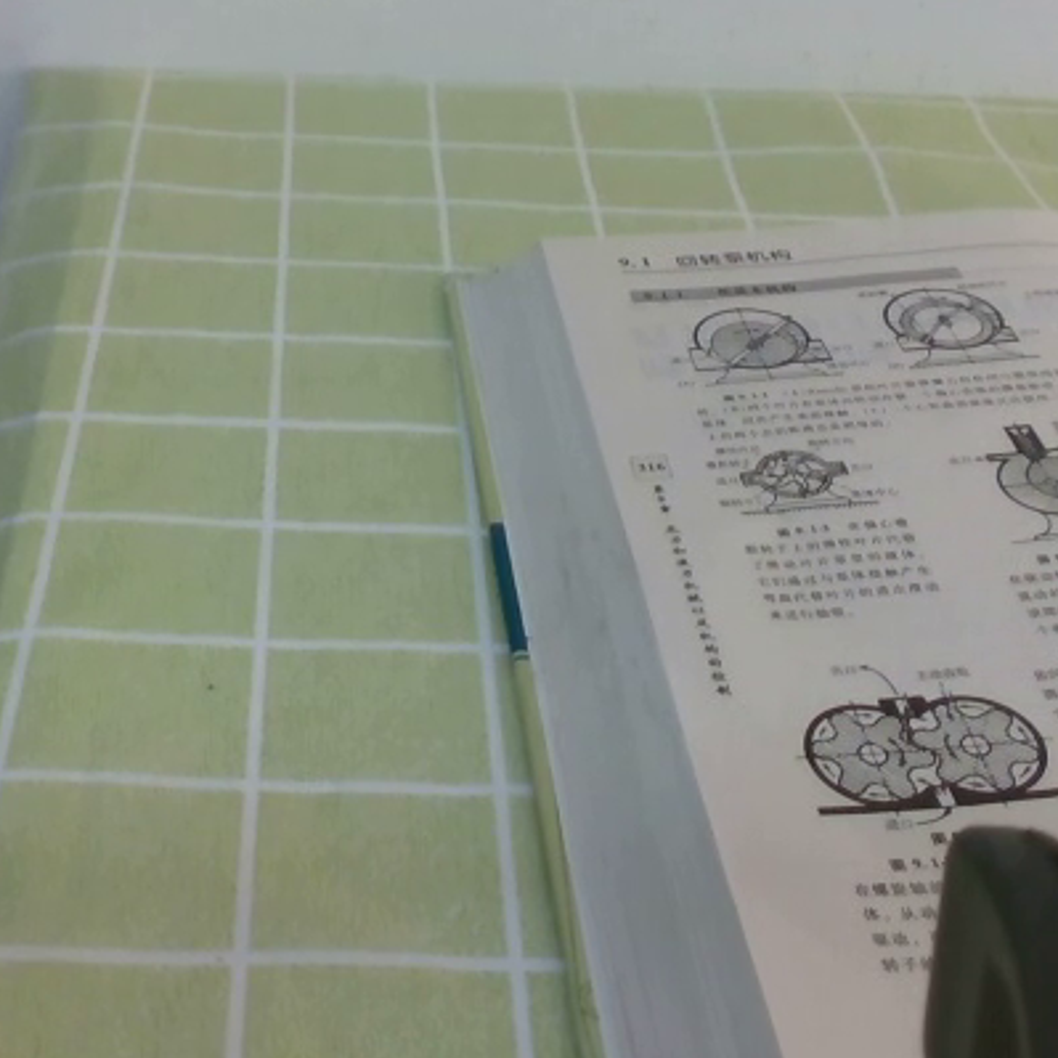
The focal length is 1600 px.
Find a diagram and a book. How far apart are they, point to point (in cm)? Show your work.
Diagram: pixel (741, 343), depth ≈ 42.1 cm
Book: pixel (892, 523), depth ≈ 36.0 cm
Offset in the image plane ≈ 5.3 cm
Depth offset = 42.1 - 36.0 = 6.1 cm
Straight-line distance = sqrt(offset in the image plane^2 + depth offset^2) = sqrt(5.3^2 + 6.1^2) = 8.1 cm
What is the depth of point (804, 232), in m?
0.466
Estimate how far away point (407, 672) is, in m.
0.346
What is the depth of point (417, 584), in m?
0.369
